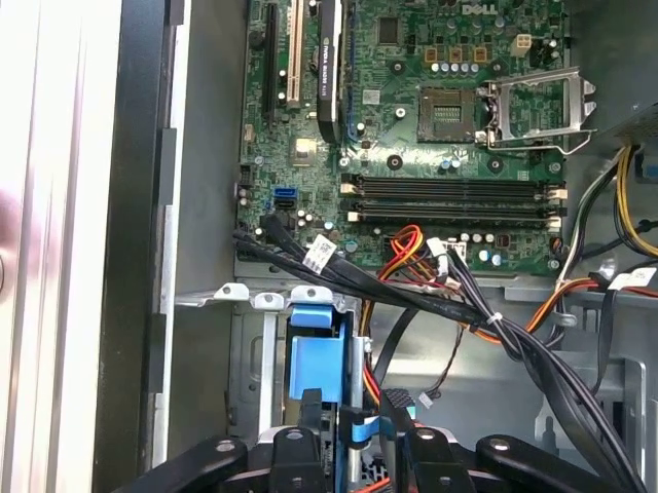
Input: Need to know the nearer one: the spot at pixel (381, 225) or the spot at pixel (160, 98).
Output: the spot at pixel (160, 98)
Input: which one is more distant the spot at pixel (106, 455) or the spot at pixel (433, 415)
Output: the spot at pixel (433, 415)
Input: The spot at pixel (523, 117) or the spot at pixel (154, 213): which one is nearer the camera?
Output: the spot at pixel (154, 213)
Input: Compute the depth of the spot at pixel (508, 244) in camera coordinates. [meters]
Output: 0.29m
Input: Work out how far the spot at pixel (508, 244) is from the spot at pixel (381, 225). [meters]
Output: 0.09m
